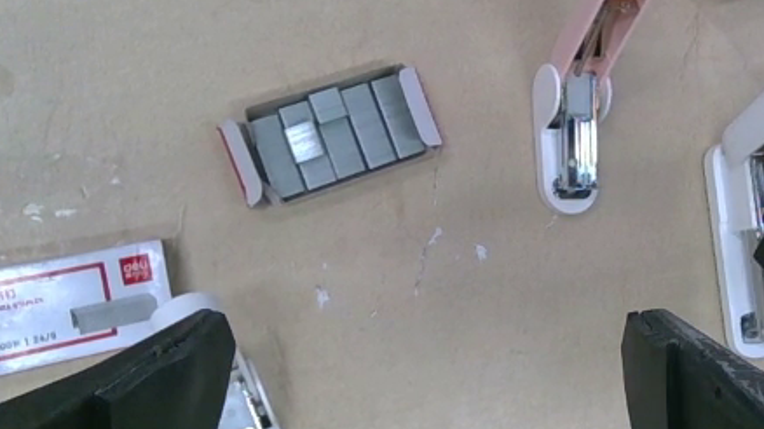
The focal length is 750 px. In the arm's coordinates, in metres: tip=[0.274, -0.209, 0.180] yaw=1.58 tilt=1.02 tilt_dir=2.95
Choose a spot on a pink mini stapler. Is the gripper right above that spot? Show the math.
Pink mini stapler: at (578, 98)
Spot straight below the gripper: (325, 321)
Error right in the image ≈ 0.103 m
Error up in the image ≈ 0.097 m
Image right, in the arm's axes = (cos(yaw), sin(yaw)) = (cos(1.58), sin(1.58)) = (-0.009, 1.000)
Image up, in the arm's axes = (-sin(yaw), cos(yaw)) = (-1.000, -0.009)
Move = error right × image right + error up × image up = 0.103 × (-0.009, 1.000) + 0.097 × (-1.000, -0.009) = (-0.098, 0.102) m
New position = tip + move = (0.274, -0.209) + (-0.098, 0.102) = (0.176, -0.107) m
Distance to move = √((-0.098)² + 0.102²) = 0.141 m
Lined up (within 0.02 m)? 0.141 ≥ 0.02, so no
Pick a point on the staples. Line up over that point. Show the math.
Staples: at (327, 133)
Spot straight below the gripper: (325, 321)
Error right in the image ≈ -0.003 m
Error up in the image ≈ 0.076 m
Image right, in the arm's axes = (cos(yaw), sin(yaw)) = (cos(1.58), sin(1.58)) = (-0.009, 1.000)
Image up, in the arm's axes = (-sin(yaw), cos(yaw)) = (-1.000, -0.009)
Move = error right × image right + error up × image up = -0.003 × (-0.009, 1.000) + 0.076 × (-1.000, -0.009) = (-0.076, -0.004) m
New position = tip + move = (0.274, -0.209) + (-0.076, -0.004) = (0.198, -0.213) m
Distance to move = √((-0.076)² + (-0.004)²) = 0.076 m
Lined up already (within 0.02 m)? 0.076 ≥ 0.02, so no
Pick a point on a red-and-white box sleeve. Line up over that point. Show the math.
Red-and-white box sleeve: at (58, 307)
Spot straight below the gripper: (325, 321)
Error right in the image ≈ -0.095 m
Error up in the image ≈ 0.004 m
Image right, in the arm's axes = (cos(yaw), sin(yaw)) = (cos(1.58), sin(1.58)) = (-0.009, 1.000)
Image up, in the arm's axes = (-sin(yaw), cos(yaw)) = (-1.000, -0.009)
Move = error right × image right + error up × image up = -0.095 × (-0.009, 1.000) + 0.004 × (-1.000, -0.009) = (-0.003, -0.095) m
New position = tip + move = (0.274, -0.209) + (-0.003, -0.095) = (0.271, -0.304) m
Distance to move = √((-0.003)² + (-0.095)²) = 0.095 m
Lined up already (within 0.02 m)? 0.095 ≥ 0.02, so no
